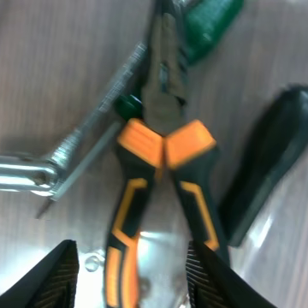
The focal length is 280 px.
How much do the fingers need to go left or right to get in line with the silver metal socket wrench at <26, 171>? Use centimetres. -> left 4.8 cm
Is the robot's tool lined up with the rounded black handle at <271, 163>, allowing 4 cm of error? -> no
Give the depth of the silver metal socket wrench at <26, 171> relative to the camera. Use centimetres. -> roughly 12.4 cm
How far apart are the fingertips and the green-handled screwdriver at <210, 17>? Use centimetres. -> roughly 10.0 cm
